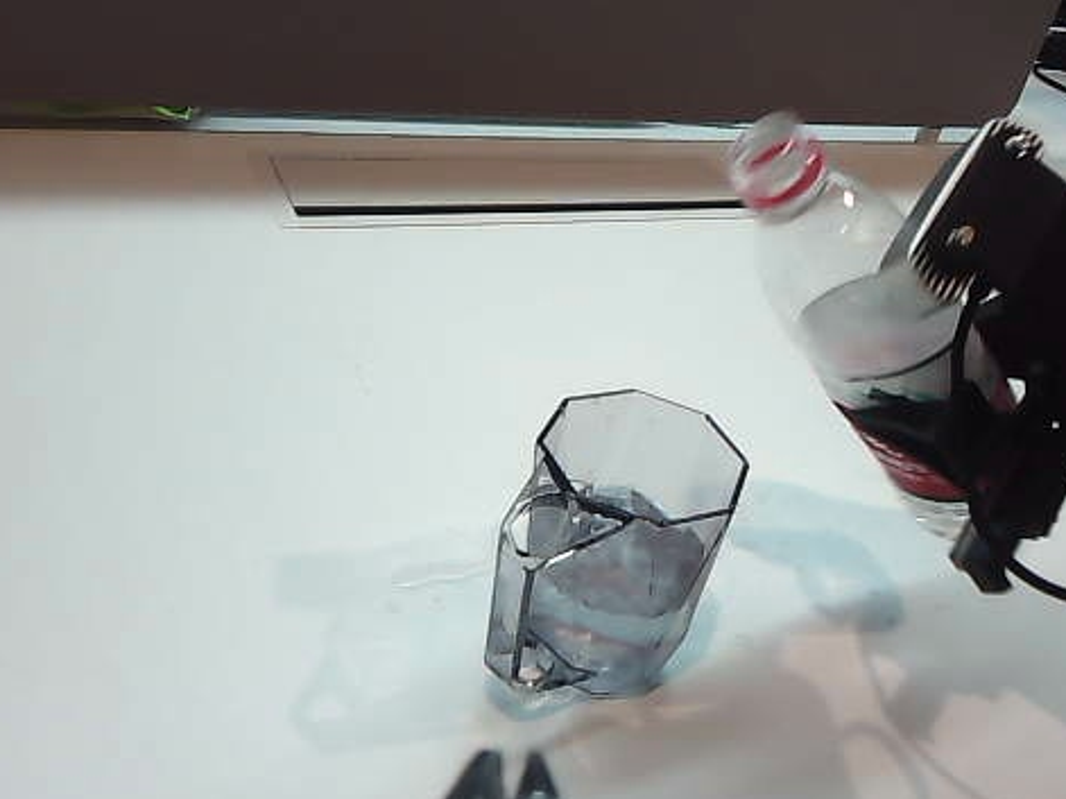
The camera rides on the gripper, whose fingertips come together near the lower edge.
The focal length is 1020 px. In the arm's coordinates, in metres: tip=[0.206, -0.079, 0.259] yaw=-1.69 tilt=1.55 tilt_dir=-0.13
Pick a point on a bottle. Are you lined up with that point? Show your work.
Bottle: at (838, 277)
Spot straight below the gripper: below the picture
Error right in the picture: about 0.098 m
Error up in the picture: about 0.267 m
Picture right, in the arm's axes = (cos(yaw), sin(yaw)) = (cos(-1.69), sin(-1.69)) = (-0.119, -0.993)
Picture up, in the arm's axes = (-sin(yaw), cos(yaw)) = (0.993, -0.119)
Move = error right * picture right + error up * picture up = 0.098 * (-0.119, -0.993) + 0.267 * (0.993, -0.119) = (0.253, -0.129) m
New position = tip + move = (0.206, -0.079) + (0.253, -0.129) = (0.459, -0.208) m
Length of the move = sqrt(0.253^2 + (-0.129)^2) = 0.284 m
Lined up (within 0.02 m)? 0.284 >= 0.02, so no
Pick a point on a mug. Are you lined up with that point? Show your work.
Mug: at (614, 548)
Spot straight below the gripper: below the picture
Error right in the picture: about 0.033 m
Error up in the picture: about 0.212 m
Picture right, in the arm's axes = (cos(yaw), sin(yaw)) = (cos(-1.69), sin(-1.69)) = (-0.119, -0.993)
Picture up, in the arm's axes = (-sin(yaw), cos(yaw)) = (0.993, -0.119)
Move = error right * picture right + error up * picture up = 0.033 * (-0.119, -0.993) + 0.212 * (0.993, -0.119) = (0.207, -0.058) m
New position = tip + move = (0.206, -0.079) + (0.207, -0.058) = (0.413, -0.137) m
Length of the move = sqrt(0.207^2 + (-0.058)^2) = 0.215 m
Lined up (within 0.02 m)? 0.215 >= 0.02, so no
